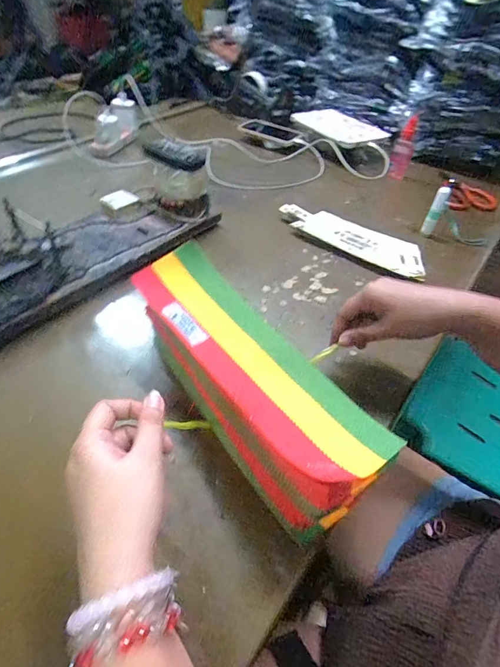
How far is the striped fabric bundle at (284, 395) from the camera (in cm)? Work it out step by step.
Edges: (131, 276), (362, 493)
Actual size ≈ 30.4 cm
Size in pixels = sqrt((362 - 131)^2 + (493 - 276)^2) = 317 px
Focal length ≈ 380 px
Depth = focal length * actual size / size in pixels = 380 * 30.4 / 317 = 36.4 cm
